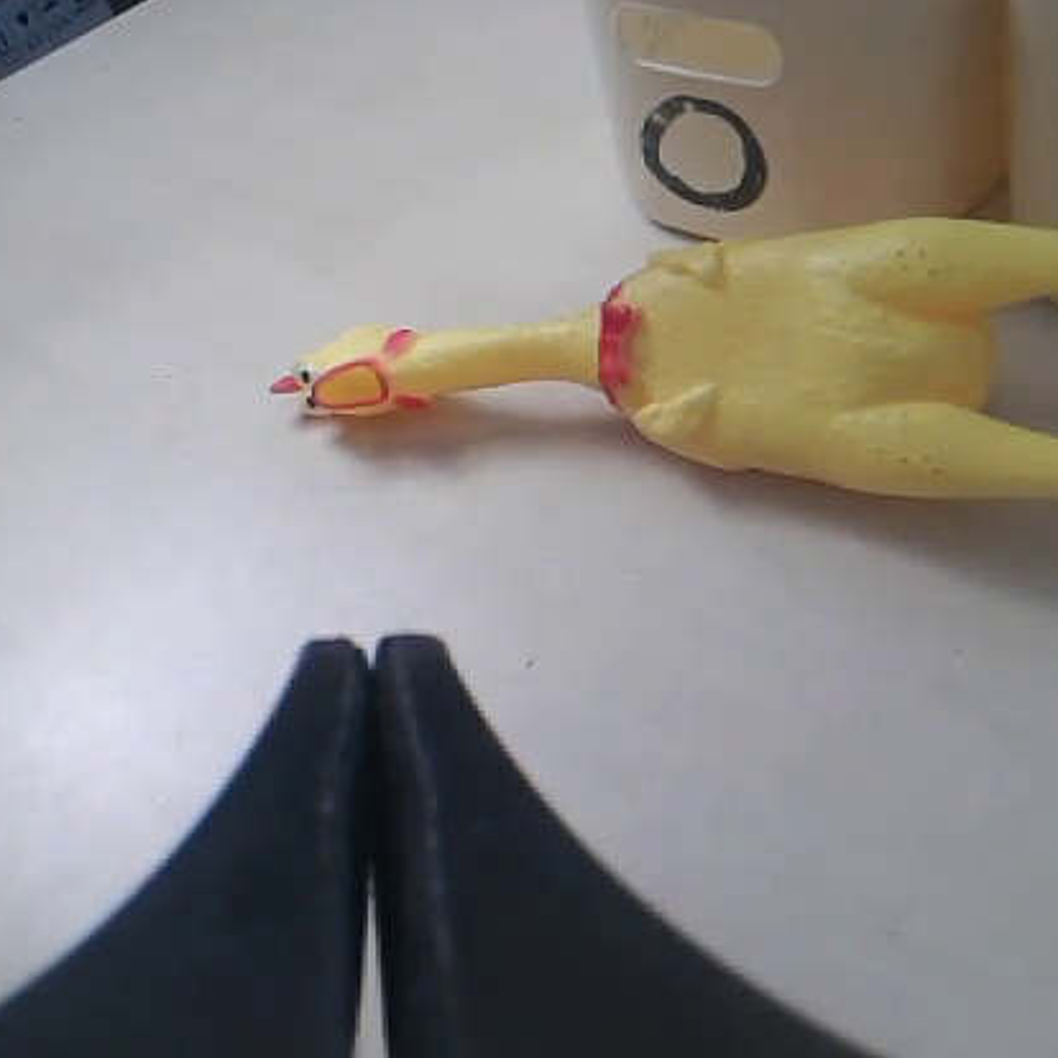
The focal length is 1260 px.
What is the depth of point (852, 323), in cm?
41.9
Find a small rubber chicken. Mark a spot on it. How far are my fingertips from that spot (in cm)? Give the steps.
Where the fingertips would meet: at (366, 726), depth ≈ 12.0 cm
Small rubber chicken: at (826, 356), depth ≈ 42.2 cm
Ahead = object depth - fingertip depth = 42.2 - 12.0 = 30.2 cm
Right of the fingertips ≈ 15.2 cm
Down from the fingertips ≈ -4.4 cm
Distance = √(ahead² + right² + down²) = √(30.2² + 15.2² + (-4.4)²) = 34.1 cm
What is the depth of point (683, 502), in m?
0.465
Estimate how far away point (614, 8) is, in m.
0.523
